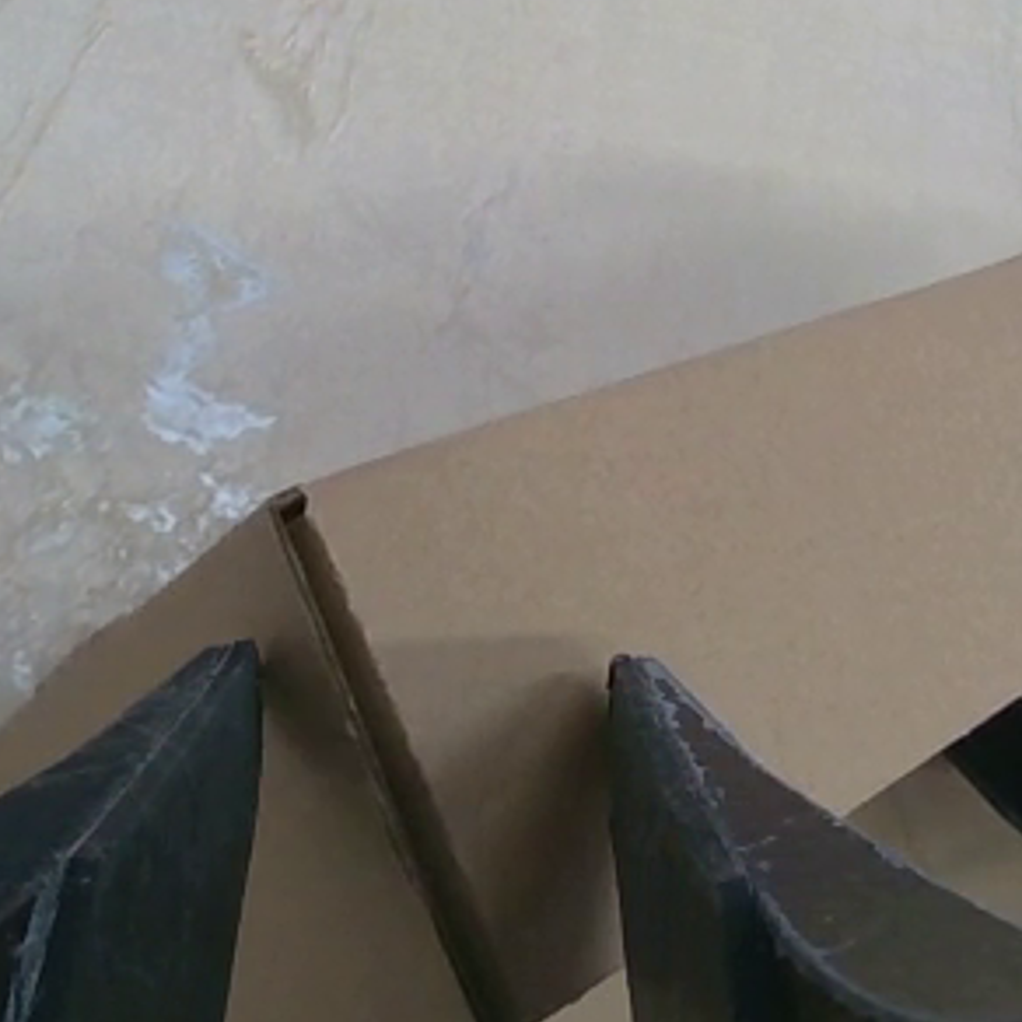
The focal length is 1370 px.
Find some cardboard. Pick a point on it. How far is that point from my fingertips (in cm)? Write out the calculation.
Where the fingertips would meet: pixel (429, 677), depth ≈ 14.8 cm
Cardboard: pixel (869, 519), depth ≈ 18.0 cm
Ahead = object depth - fingertip depth = 18.0 - 14.8 = 3.2 cm
Right of the fingertips ≈ 5.6 cm
Down from the fingertips ≈ -1.5 cm
Total distance = sqrt(ahead^2 + right^2 + down^2) = sqrt(3.2^2 + 5.6^2 + (-1.5)^2) = 6.6 cm
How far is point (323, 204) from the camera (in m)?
0.369
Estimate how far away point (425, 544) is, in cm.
14.7
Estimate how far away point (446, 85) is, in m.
0.404
